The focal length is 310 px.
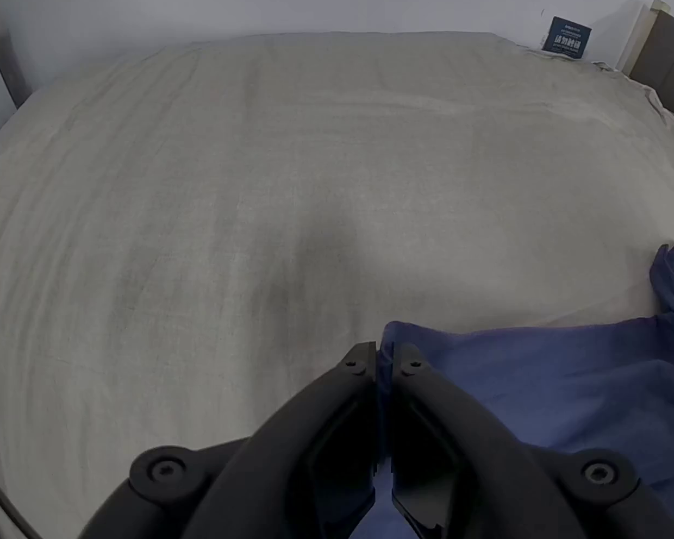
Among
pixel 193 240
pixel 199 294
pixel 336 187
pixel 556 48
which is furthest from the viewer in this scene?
pixel 556 48

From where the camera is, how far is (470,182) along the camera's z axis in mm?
331

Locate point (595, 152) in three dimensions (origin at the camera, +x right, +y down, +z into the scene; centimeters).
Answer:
(42.4, -17.7, 35.7)

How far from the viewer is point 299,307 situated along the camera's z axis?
26.6 centimetres

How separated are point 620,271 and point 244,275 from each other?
1.388 feet

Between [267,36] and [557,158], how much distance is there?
26.56 inches

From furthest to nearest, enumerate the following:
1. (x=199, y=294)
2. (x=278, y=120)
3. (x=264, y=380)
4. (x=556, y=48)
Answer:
(x=556, y=48)
(x=278, y=120)
(x=199, y=294)
(x=264, y=380)

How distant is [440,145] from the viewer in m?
0.362

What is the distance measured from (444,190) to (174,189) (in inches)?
12.54

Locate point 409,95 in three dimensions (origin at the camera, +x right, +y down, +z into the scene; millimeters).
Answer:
(109, -274, 422)

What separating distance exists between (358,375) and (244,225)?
0.247m

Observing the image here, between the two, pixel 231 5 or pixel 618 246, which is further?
pixel 231 5

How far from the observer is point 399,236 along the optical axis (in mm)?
298

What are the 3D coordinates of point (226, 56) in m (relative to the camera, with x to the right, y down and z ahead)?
(-0.249, -0.423, 0.513)

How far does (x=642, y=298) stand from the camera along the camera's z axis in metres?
0.248

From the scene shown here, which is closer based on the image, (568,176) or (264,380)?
(264,380)

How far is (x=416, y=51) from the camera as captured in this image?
20.58 inches

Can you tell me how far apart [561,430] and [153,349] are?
0.353m

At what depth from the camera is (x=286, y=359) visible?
0.246 metres

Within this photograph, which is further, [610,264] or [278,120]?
[278,120]

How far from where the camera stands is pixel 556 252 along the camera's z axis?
284 millimetres

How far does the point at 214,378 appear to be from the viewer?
23.8cm

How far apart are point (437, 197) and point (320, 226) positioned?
13.3 cm
